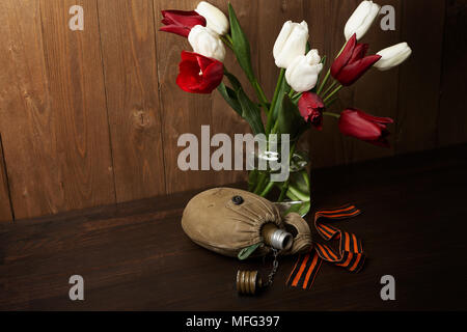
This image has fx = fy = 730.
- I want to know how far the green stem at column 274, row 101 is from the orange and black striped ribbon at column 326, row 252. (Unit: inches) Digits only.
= 8.1
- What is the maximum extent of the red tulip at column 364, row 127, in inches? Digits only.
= 2.5
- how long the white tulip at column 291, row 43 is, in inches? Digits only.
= 2.5
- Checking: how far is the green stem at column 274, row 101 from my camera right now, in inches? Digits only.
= 37.1
